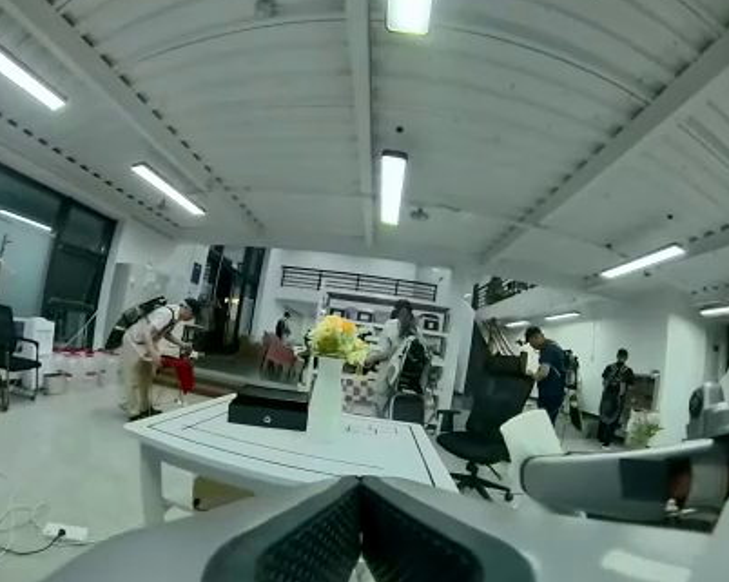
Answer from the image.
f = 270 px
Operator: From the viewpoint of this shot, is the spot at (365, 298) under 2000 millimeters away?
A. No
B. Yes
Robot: A
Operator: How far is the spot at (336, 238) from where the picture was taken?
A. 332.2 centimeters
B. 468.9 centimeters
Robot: B
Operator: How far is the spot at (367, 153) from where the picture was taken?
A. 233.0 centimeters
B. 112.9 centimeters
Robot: A
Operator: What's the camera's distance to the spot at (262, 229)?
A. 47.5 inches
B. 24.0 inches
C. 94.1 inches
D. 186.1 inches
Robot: D
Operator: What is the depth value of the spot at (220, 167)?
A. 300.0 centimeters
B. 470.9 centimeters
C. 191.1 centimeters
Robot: A
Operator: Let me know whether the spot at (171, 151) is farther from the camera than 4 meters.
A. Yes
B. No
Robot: B
